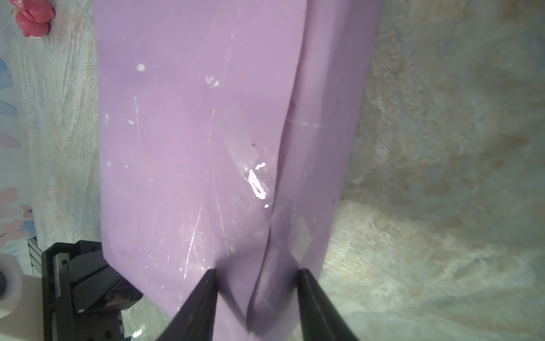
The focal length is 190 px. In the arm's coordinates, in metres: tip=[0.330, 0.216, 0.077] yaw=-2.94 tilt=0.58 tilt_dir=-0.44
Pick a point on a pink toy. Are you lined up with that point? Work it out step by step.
Pink toy: pixel (33, 13)
Where the gripper would land: (256, 279)
Error right in the image ≈ -0.364 m
Error up in the image ≈ 0.228 m
Image right, in the arm's axes = (cos(yaw), sin(yaw)) = (cos(-2.94), sin(-2.94)) = (-0.980, -0.200)
Image up, in the arm's axes = (-sin(yaw), cos(yaw)) = (0.200, -0.980)
Move = error right × image right + error up × image up = -0.364 × (-0.980, -0.200) + 0.228 × (0.200, -0.980) = (0.402, -0.151) m
Goal = tip + move = (0.330, 0.216) + (0.402, -0.151) = (0.732, 0.065) m
Length of the move = √(0.402² + (-0.151)²) = 0.429 m
Lined up (within 0.02 m)? 0.429 ≥ 0.02, so no
